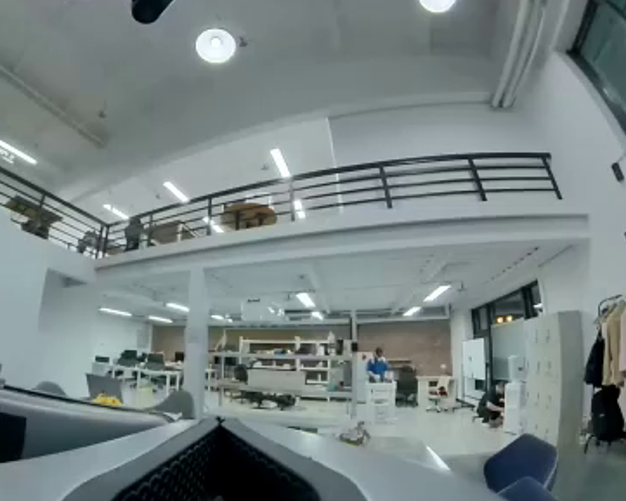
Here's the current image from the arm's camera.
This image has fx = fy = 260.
Question: Given point 351,134 and point 325,250, return the one farther from the camera.
(1) point 325,250
(2) point 351,134
Answer: 2

Question: Given point 342,70 and point 94,175, return the one farther from the camera.
(1) point 94,175
(2) point 342,70
Answer: 1

Question: Given point 202,318 and point 115,231, return the one farther from the camera.
(1) point 202,318
(2) point 115,231
Answer: 2

Question: i need the depth for point 40,137
(1) 26 feet
(2) 58 feet
(3) 12 feet
(4) 127 feet
Answer: 3

Question: how far away is point 325,250 from point 342,70
(1) 24 feet
(2) 10 feet
(3) 6 feet
(4) 15 feet
Answer: 2

